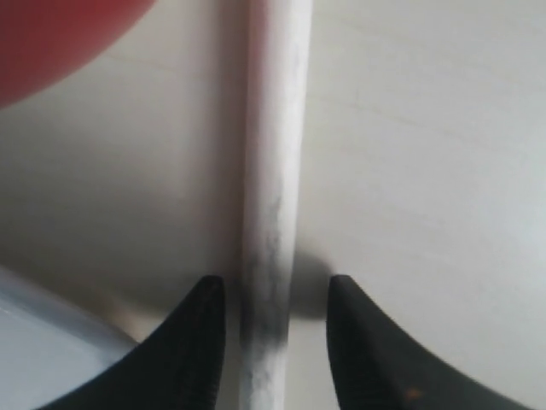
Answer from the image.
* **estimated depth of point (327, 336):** 112 mm
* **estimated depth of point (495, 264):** 122 mm
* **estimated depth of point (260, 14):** 95 mm
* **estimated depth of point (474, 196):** 116 mm
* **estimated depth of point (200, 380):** 85 mm
